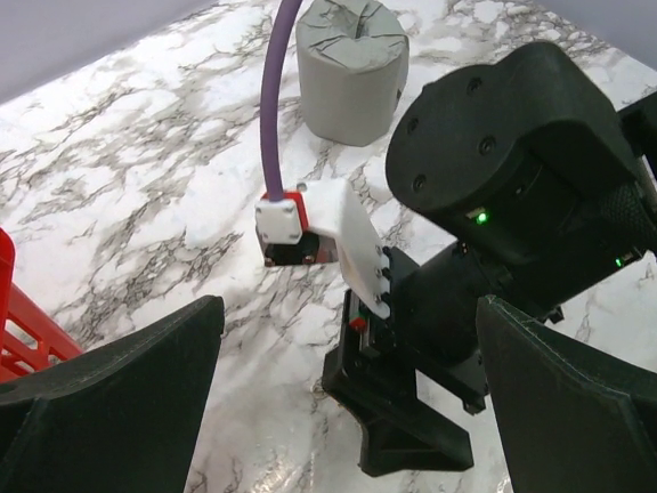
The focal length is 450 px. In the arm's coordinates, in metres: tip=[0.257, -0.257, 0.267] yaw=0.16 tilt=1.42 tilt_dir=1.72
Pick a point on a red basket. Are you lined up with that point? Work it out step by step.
Red basket: at (21, 358)
Going straight down, the gripper lands at: (348, 362)
Gap right in the image ≈ -0.150 m
Gap up in the image ≈ 0.001 m
Image right, in the arm's axes = (cos(yaw), sin(yaw)) = (cos(0.16), sin(0.16)) = (0.987, 0.159)
Image up, in the arm's axes = (-sin(yaw), cos(yaw)) = (-0.159, 0.987)
Move = gap right * image right + gap up * image up = -0.150 * (0.987, 0.159) + 0.001 * (-0.159, 0.987) = (-0.148, -0.023) m
Target = tip + move = (0.257, -0.257) + (-0.148, -0.023) = (0.109, -0.280) m
Distance to move = sqrt((-0.148)^2 + (-0.023)^2) = 0.150 m
Lined up (within 0.02 m)? 0.150 >= 0.02, so no
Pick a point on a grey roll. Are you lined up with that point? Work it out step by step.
Grey roll: at (350, 39)
Going straight down, the gripper lands at: (348, 362)
Gap right in the image ≈ -0.005 m
Gap up in the image ≈ 0.322 m
Image right, in the arm's axes = (cos(yaw), sin(yaw)) = (cos(0.16), sin(0.16)) = (0.987, 0.159)
Image up, in the arm's axes = (-sin(yaw), cos(yaw)) = (-0.159, 0.987)
Move = gap right * image right + gap up * image up = -0.005 * (0.987, 0.159) + 0.322 * (-0.159, 0.987) = (-0.056, 0.317) m
Target = tip + move = (0.257, -0.257) + (-0.056, 0.317) = (0.201, 0.060) m
Distance to move = sqrt((-0.056)^2 + 0.317^2) = 0.322 m
Lined up (within 0.02 m)? 0.322 >= 0.02, so no
